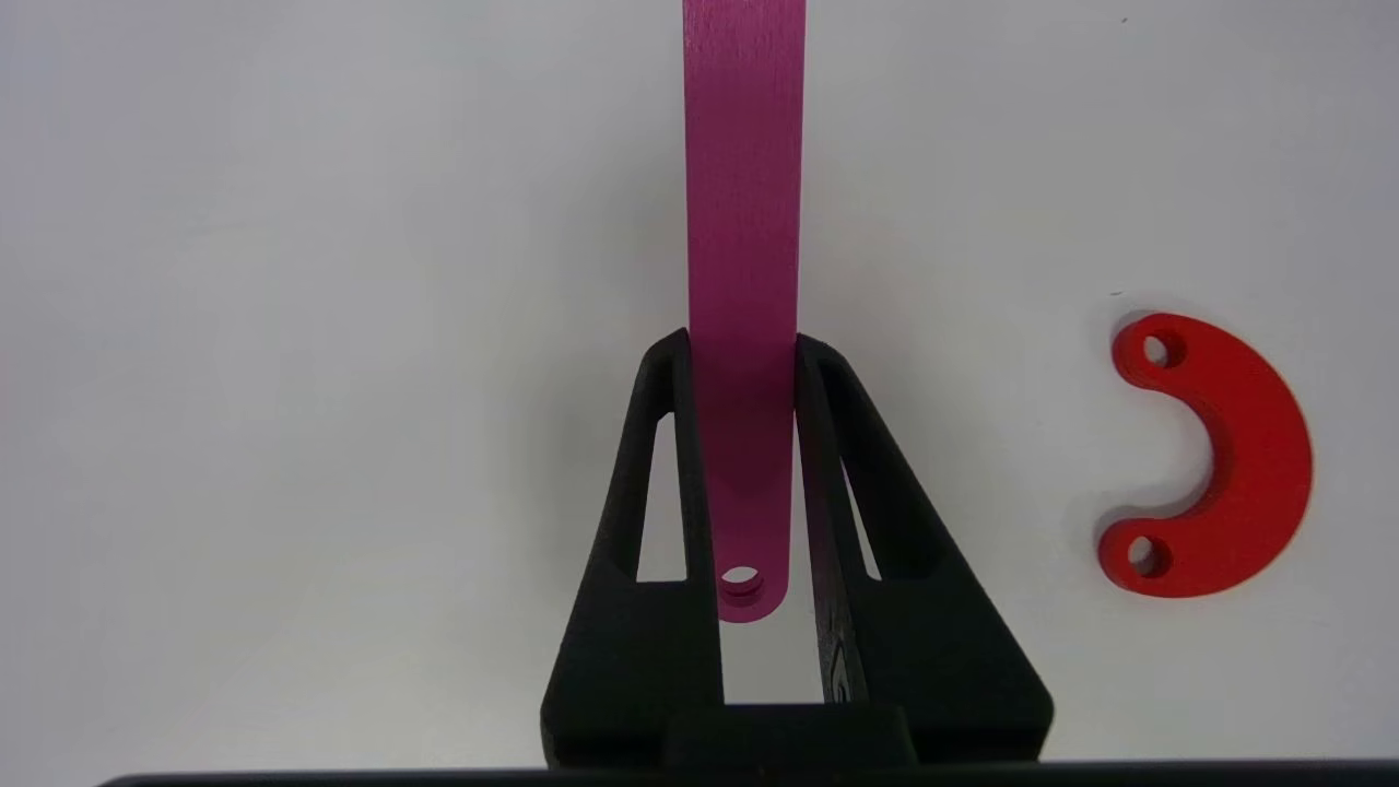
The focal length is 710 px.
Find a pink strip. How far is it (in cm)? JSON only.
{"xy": [740, 468], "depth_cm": 12.0}
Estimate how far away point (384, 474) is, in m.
0.19
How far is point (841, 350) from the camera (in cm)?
18.7
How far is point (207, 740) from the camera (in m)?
0.18
